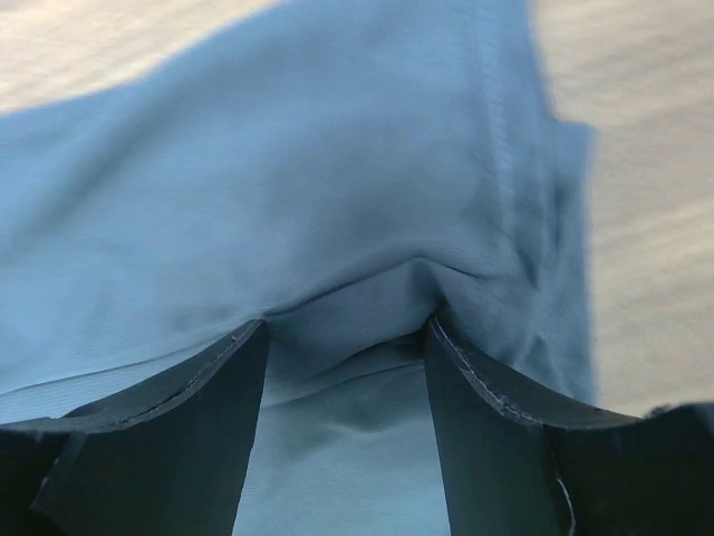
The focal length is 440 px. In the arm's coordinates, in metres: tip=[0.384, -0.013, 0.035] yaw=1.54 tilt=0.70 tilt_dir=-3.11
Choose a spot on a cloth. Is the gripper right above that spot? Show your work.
Cloth: pixel (338, 170)
Going straight down, the gripper lands at: (344, 326)
Error right in the picture ~ -0.001 m
Error up in the picture ~ 0.052 m
Picture right, in the arm's axes = (cos(yaw), sin(yaw)) = (cos(1.54), sin(1.54)) = (0.031, 1.000)
Picture up, in the arm's axes = (-sin(yaw), cos(yaw)) = (-1.000, 0.031)
Move = error right * picture right + error up * picture up = -0.001 * (0.031, 1.000) + 0.052 * (-1.000, 0.031) = (-0.052, 0.001) m
Goal = tip + move = (0.384, -0.013) + (-0.052, 0.001) = (0.332, -0.012) m
Length of the move = sqrt((-0.052)**2 + 0.001**2) = 0.052 m
Lined up (within 0.02 m)? 0.052 >= 0.02, so no
